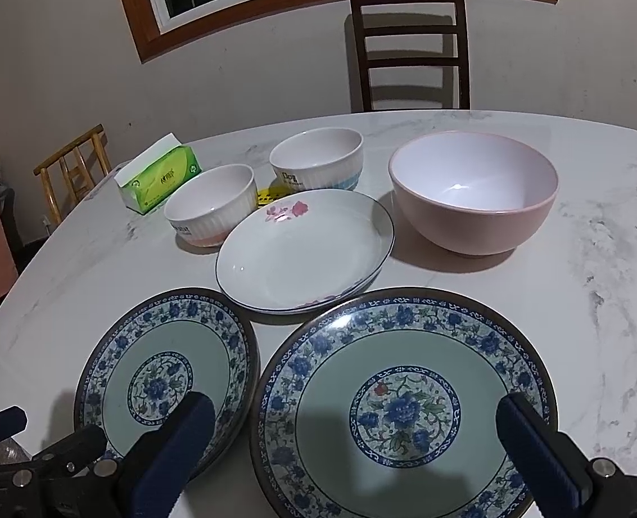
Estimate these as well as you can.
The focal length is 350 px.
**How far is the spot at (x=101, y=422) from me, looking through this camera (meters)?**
I'd say 0.238 m.

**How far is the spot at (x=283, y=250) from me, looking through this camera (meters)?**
I'd say 0.363 m.

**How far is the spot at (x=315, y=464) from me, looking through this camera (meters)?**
I'd say 0.188 m.

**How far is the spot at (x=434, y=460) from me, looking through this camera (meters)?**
I'd say 0.173 m.

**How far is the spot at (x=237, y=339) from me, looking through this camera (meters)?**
I'd say 0.268 m.

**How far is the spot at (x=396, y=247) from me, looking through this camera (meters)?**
I'd say 0.329 m.

